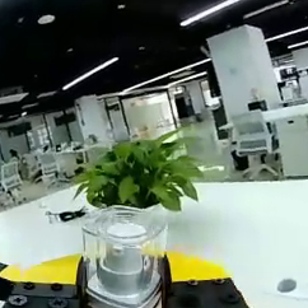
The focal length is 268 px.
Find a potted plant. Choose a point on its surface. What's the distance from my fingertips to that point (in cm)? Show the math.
Where the fingertips would meet: at (146, 246), depth ≈ 12.8 cm
Potted plant: at (140, 173), depth ≈ 72.4 cm
Ahead = object depth - fingertip depth = 72.4 - 12.8 = 59.6 cm
Right of the fingertips ≈ 3.4 cm
Down from the fingertips ≈ 4.4 cm
Straight-line distance = √(ahead² + right² + down²) = √(59.6² + 3.4² + 4.4²) = 59.9 cm
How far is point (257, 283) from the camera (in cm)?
43.1
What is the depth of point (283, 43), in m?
5.200
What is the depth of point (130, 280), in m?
0.087
